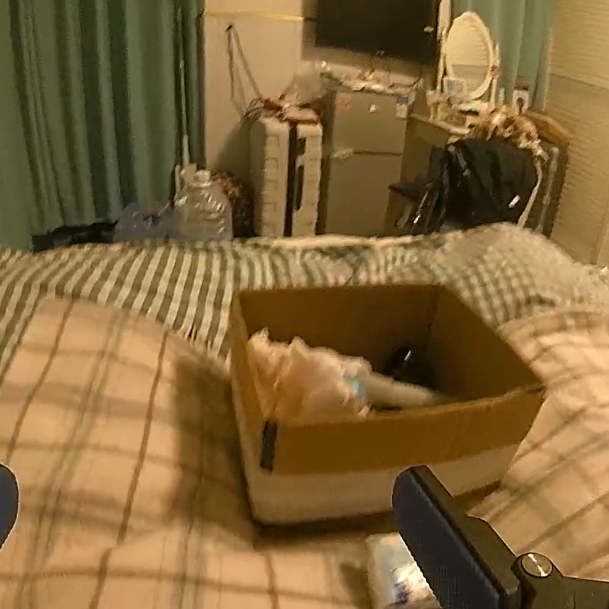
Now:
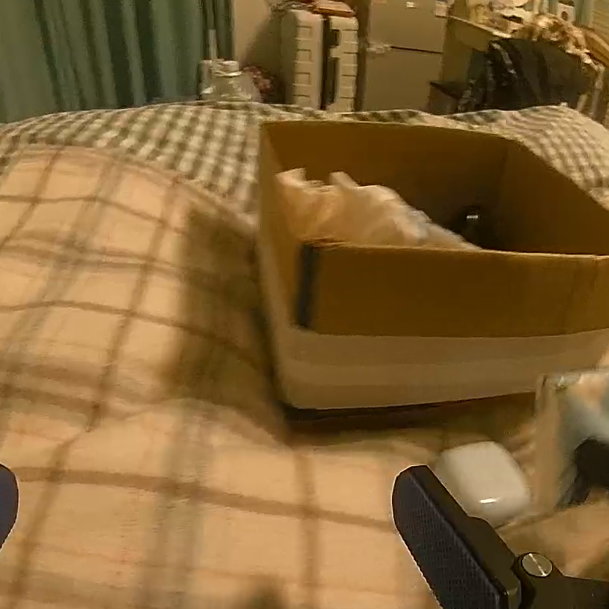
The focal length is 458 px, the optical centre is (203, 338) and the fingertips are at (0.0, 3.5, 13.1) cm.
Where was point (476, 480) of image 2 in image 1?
[394, 562]
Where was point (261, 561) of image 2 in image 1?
out of view
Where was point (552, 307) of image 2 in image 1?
[455, 441]
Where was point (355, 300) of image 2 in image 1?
[303, 452]
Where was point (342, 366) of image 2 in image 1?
[295, 493]
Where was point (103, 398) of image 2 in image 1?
[127, 520]
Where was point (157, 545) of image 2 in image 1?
out of view
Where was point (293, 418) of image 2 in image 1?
[260, 528]
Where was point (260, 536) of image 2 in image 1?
[242, 607]
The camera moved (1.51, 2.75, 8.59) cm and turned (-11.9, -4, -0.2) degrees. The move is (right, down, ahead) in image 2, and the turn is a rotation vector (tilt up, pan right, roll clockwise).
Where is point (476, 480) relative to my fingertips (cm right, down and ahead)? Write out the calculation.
In image 1: (394, 562)
Lens distortion: too large to triangulate
Depth ≈ 16.3 cm
Right of the camera ≈ 11.6 cm
Down from the camera ≈ 6.0 cm
Offset = (right, down, depth) − fingertips = (11.6, 6.0, 16.3) − (0.0, 3.5, 13.1) = (11.6, 2.5, 3.2) cm
Between the fingers? no
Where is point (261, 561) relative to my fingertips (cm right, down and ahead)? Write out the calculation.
In image 1: out of view, so can't triangulate
Depth ≈ 13.8 cm
Right of the camera ≈ 1.9 cm
Down from the camera ≈ 7.4 cm
Offset = (right, down, depth) − fingertips = (1.9, 7.4, 13.8) − (0.0, 3.5, 13.1) = (1.9, 3.9, 0.7) cm
Between the fingers? no
